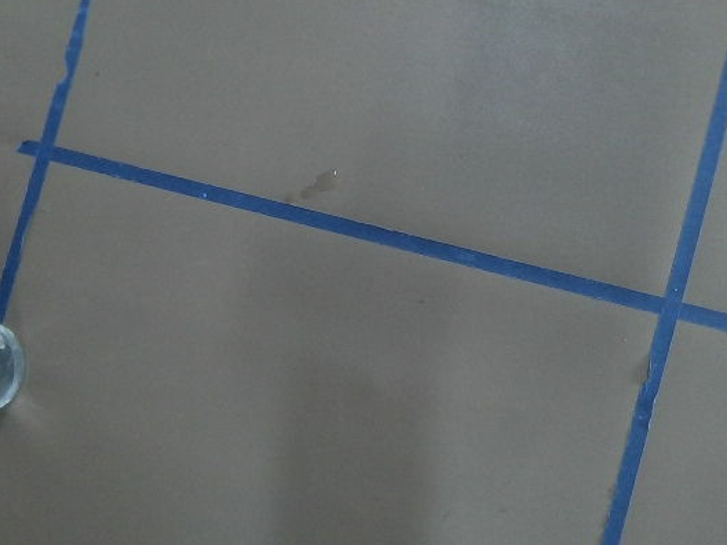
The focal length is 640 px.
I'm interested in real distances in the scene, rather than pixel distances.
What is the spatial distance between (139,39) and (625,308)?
1.138 ft

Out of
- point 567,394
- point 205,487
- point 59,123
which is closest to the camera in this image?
point 567,394

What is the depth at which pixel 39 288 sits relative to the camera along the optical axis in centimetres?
41.6

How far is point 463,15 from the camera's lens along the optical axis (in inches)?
15.38

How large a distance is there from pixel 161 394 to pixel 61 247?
116mm

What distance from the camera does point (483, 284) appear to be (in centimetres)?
37.7

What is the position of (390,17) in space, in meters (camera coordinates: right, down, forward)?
(0.017, -0.158, 0.397)

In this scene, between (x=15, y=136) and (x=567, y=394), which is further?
(x=15, y=136)

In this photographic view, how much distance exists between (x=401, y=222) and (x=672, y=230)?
0.519 feet

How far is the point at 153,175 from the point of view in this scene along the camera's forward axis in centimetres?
41.1

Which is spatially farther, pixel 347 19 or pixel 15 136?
pixel 15 136

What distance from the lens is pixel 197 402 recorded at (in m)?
0.396

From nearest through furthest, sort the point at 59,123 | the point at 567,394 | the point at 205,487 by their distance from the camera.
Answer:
the point at 567,394
the point at 205,487
the point at 59,123

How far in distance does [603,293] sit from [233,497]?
0.832 ft

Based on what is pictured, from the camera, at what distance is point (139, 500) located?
396mm

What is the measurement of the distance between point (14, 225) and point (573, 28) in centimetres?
37.3

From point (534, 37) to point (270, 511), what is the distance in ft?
1.076

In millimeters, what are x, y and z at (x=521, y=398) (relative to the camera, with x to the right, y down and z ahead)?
(93, 74, 370)

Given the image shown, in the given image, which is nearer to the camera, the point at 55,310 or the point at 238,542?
the point at 238,542

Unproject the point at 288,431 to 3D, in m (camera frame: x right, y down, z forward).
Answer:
(-0.046, 0.097, 0.387)

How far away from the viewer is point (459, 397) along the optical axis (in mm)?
375

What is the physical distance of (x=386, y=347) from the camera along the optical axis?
38.3cm

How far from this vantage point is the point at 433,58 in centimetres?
39.1
